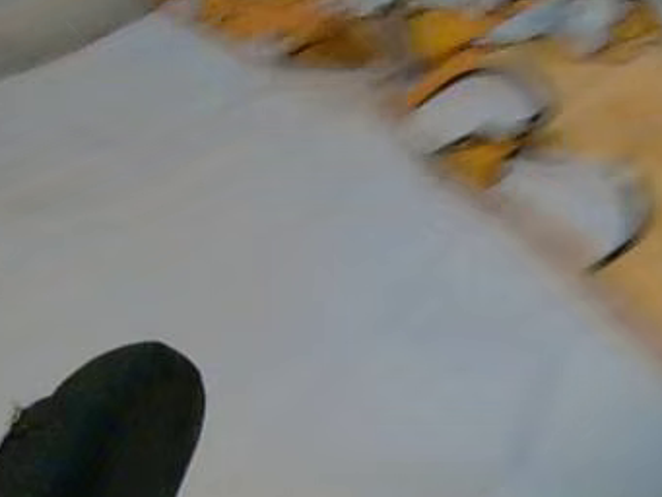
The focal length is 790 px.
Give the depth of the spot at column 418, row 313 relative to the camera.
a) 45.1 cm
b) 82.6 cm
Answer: a
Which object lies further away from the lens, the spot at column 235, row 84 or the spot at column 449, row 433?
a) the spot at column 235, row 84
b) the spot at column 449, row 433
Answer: a
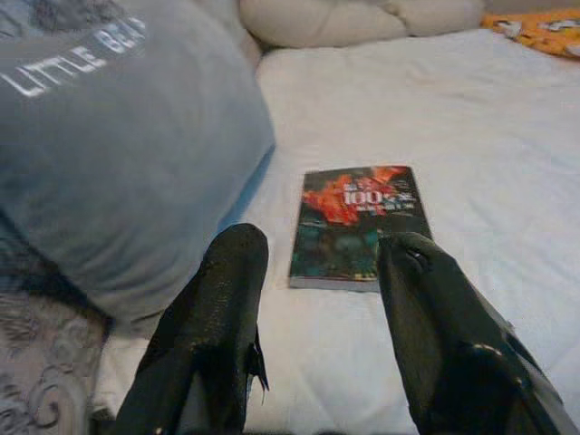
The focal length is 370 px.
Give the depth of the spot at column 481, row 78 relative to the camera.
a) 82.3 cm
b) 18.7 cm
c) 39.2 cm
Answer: a
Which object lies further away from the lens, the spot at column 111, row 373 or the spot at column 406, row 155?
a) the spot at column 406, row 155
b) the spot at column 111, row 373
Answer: a
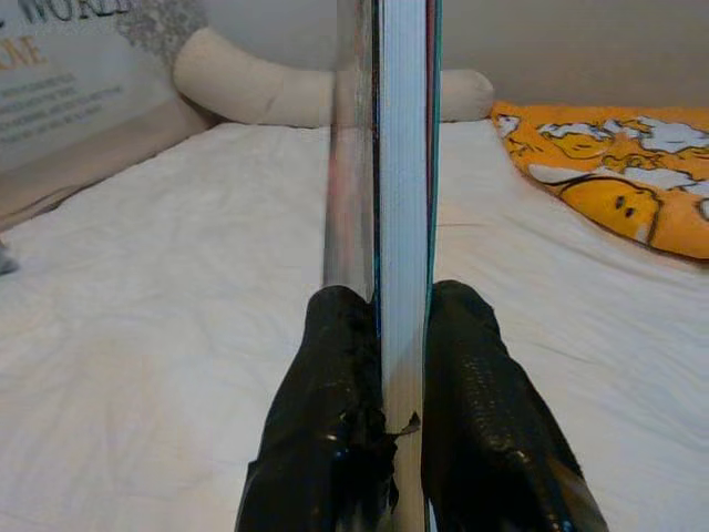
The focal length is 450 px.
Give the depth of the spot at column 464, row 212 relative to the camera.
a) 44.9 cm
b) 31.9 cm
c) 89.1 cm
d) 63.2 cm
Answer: d
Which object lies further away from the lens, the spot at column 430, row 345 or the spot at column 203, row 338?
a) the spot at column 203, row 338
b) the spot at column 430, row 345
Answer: a
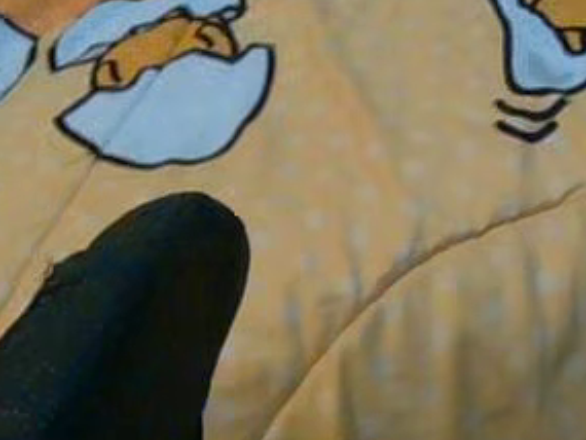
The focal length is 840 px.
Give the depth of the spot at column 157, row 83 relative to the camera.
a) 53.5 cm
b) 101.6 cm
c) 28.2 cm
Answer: a
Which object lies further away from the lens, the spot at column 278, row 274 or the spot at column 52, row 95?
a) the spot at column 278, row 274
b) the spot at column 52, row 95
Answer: b
